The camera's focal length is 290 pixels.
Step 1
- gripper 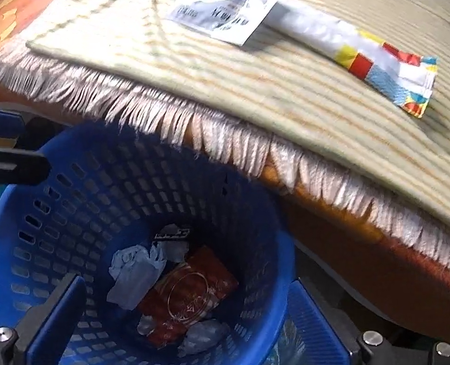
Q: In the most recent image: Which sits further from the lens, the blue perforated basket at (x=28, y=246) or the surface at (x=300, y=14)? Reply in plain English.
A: Comparing how far the surface at (x=300, y=14) and the blue perforated basket at (x=28, y=246) are from the camera, the farther is the blue perforated basket at (x=28, y=246).
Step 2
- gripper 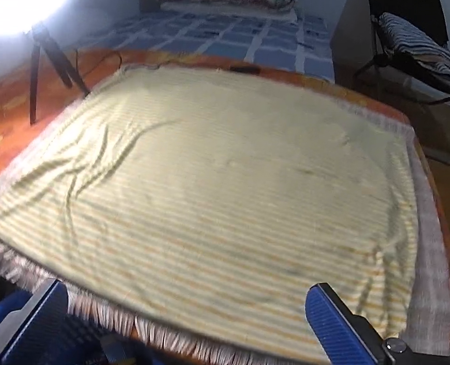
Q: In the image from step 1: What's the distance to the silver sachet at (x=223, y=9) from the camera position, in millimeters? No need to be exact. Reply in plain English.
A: The silver sachet at (x=223, y=9) is at a depth of 183 millimetres.
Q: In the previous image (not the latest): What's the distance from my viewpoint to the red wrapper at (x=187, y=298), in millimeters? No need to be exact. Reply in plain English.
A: Along the camera's viewing axis, the red wrapper at (x=187, y=298) is 377 millimetres out.
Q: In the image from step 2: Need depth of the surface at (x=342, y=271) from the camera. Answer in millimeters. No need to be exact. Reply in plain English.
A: The camera is separated from the surface at (x=342, y=271) by 280 millimetres.
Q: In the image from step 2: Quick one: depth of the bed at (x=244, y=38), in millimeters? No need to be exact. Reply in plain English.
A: The camera is separated from the bed at (x=244, y=38) by 935 millimetres.
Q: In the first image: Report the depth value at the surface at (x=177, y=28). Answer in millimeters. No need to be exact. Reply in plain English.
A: The depth at the surface at (x=177, y=28) is 190 millimetres.
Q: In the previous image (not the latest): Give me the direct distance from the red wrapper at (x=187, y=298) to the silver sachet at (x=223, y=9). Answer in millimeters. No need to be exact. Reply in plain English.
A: In the real scene, the red wrapper at (x=187, y=298) and the silver sachet at (x=223, y=9) are separated by 352 millimetres, point to point.
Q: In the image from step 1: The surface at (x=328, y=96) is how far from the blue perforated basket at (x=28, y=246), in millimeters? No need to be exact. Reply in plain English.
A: The distance from the blue perforated basket at (x=28, y=246) to the surface at (x=328, y=96) is 288 millimetres.
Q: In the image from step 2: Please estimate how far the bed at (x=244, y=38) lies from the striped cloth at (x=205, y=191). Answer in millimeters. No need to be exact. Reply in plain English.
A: The segment joining the bed at (x=244, y=38) and the striped cloth at (x=205, y=191) has a length of 795 millimetres.
